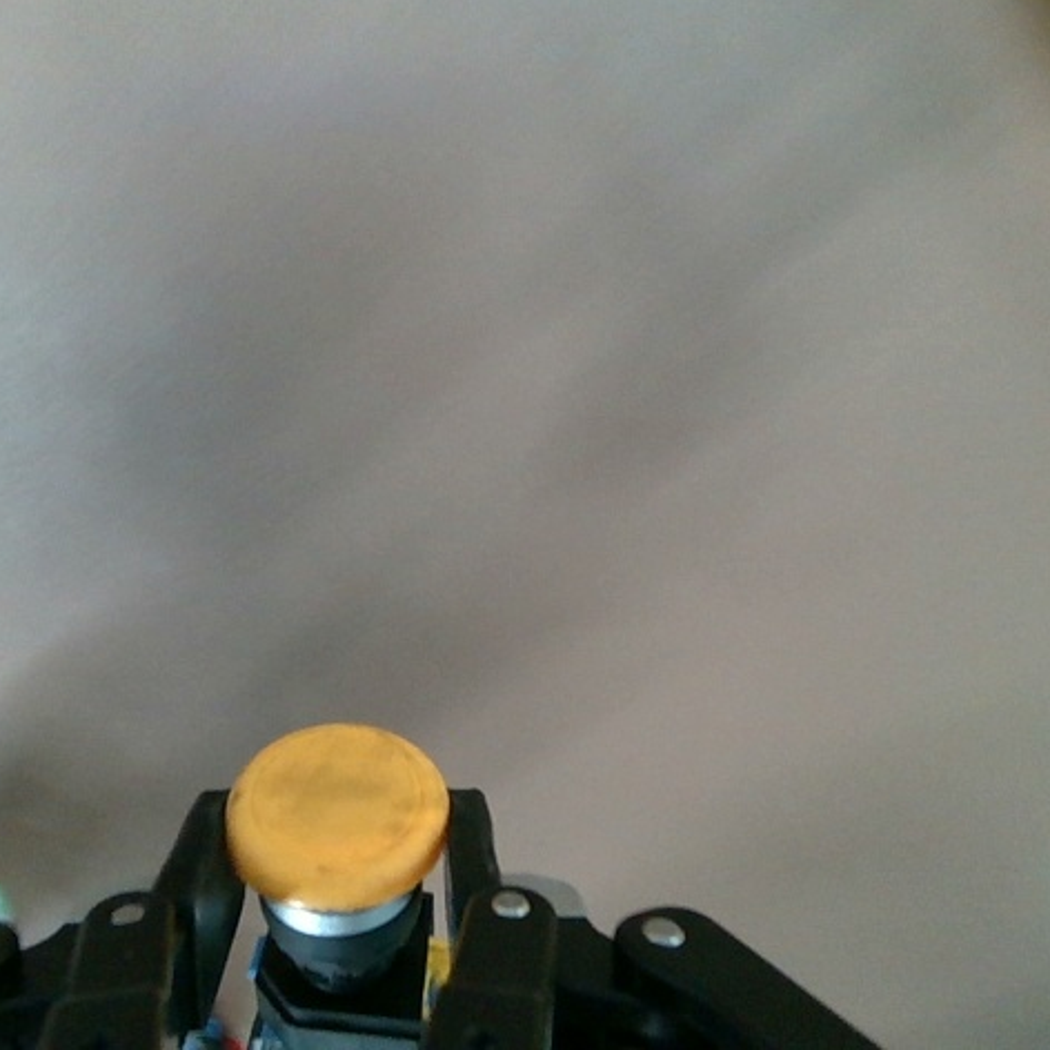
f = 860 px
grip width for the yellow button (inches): 1.5
